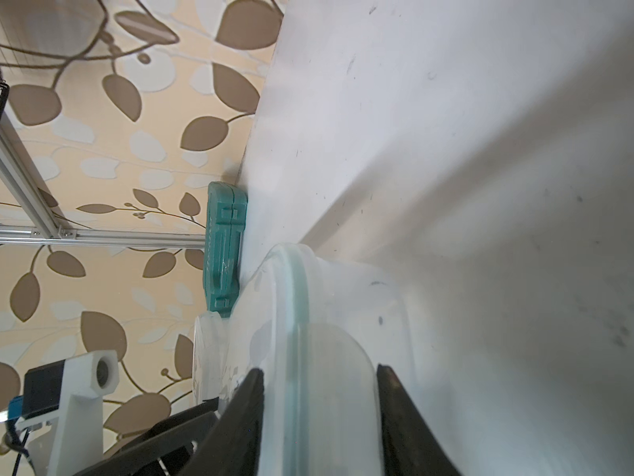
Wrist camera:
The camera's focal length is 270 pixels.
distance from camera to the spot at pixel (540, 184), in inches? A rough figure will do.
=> Approx. 4 in.
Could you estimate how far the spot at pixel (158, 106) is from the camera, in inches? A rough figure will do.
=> Approx. 19 in.
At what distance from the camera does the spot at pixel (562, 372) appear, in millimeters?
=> Approx. 89 mm.
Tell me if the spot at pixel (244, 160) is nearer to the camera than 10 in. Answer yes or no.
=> No.
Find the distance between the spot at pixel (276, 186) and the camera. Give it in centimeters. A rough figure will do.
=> Approx. 35 cm.
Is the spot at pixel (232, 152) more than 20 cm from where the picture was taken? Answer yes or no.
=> Yes.
